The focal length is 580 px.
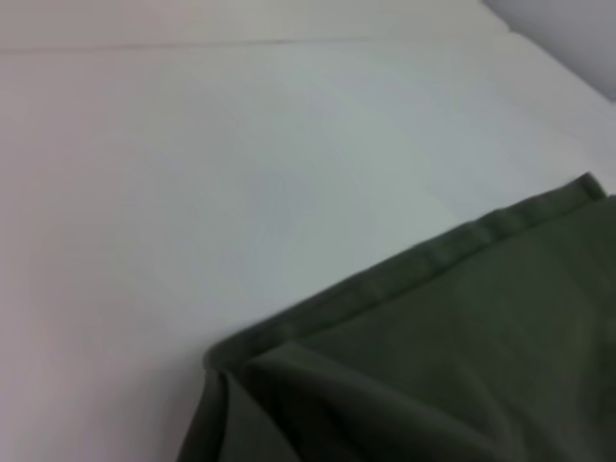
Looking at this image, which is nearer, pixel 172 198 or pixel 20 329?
pixel 20 329

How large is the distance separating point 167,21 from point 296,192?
0.181 meters

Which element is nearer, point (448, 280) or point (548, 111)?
point (448, 280)

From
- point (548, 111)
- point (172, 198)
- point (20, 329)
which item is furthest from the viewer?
point (548, 111)

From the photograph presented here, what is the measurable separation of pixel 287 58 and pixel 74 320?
307 millimetres

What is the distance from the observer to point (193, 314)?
10.18 inches

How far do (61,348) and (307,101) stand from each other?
27.4 centimetres

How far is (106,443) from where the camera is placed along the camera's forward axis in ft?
0.673

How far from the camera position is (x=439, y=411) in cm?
25.8

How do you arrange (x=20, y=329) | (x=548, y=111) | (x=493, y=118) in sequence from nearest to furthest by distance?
1. (x=20, y=329)
2. (x=493, y=118)
3. (x=548, y=111)

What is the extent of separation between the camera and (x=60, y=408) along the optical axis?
207mm

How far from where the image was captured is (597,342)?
0.363 m

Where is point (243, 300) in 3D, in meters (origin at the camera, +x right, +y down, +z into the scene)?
(-0.028, 0.031, 0.275)

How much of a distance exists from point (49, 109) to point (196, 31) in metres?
0.163

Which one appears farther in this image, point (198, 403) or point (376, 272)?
point (376, 272)

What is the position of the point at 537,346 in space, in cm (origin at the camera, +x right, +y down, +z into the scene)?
(13.4, 6.4, 33.5)

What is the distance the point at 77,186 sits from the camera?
0.284 meters

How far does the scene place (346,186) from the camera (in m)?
0.378

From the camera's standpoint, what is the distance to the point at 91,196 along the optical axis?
0.929ft

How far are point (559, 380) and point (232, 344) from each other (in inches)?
7.22

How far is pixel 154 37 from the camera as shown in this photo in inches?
16.18

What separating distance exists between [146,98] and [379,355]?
0.685 ft

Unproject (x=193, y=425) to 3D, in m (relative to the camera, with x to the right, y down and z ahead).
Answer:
(-0.039, 0.070, 0.215)
